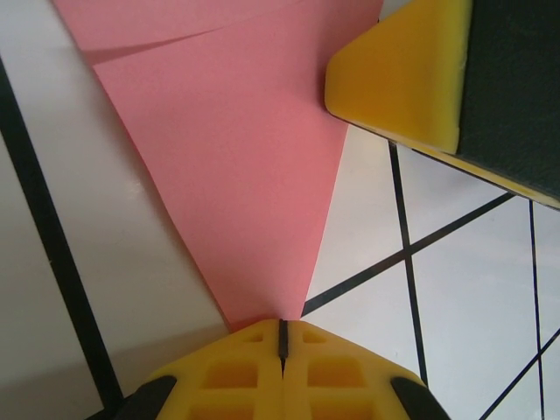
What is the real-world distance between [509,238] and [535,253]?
1.23 inches

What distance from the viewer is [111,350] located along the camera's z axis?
7.3cm

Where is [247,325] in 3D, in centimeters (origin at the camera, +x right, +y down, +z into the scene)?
(-0.8, 2.9, 9.0)

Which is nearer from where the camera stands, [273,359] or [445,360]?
[273,359]

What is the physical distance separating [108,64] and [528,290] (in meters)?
0.215

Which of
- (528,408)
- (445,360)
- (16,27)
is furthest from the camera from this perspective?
(528,408)

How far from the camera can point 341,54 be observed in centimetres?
8.8

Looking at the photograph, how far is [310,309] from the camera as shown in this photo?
102 mm

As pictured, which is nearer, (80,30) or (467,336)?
(80,30)

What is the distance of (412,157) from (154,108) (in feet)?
0.290

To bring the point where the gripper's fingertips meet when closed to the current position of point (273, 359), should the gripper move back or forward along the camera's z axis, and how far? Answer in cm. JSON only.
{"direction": "back", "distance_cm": 2.3}

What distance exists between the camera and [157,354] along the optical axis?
0.079 metres

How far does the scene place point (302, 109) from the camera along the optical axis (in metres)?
0.095

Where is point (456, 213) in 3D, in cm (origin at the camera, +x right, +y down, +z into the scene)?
(7.2, 0.1, 14.0)

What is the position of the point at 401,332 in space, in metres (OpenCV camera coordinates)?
(0.045, 0.044, 0.126)

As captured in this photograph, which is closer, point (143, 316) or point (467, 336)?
point (143, 316)

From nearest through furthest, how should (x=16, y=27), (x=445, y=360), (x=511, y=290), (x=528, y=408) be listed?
(x=16, y=27), (x=445, y=360), (x=511, y=290), (x=528, y=408)

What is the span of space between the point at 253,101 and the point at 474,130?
0.165ft

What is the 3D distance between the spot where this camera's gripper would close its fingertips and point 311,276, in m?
0.019

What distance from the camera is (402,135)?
7.6 cm

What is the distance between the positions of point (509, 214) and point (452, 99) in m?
0.127

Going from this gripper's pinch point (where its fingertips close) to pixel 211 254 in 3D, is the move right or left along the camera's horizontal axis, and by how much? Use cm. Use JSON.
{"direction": "left", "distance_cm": 1.8}

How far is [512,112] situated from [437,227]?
0.248 ft

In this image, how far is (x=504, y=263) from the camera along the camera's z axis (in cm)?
16.5

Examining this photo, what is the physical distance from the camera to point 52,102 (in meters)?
0.065

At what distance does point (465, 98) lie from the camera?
66 mm

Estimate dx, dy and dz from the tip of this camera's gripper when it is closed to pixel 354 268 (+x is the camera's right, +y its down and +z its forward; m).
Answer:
(0.023, -0.016, 0.017)
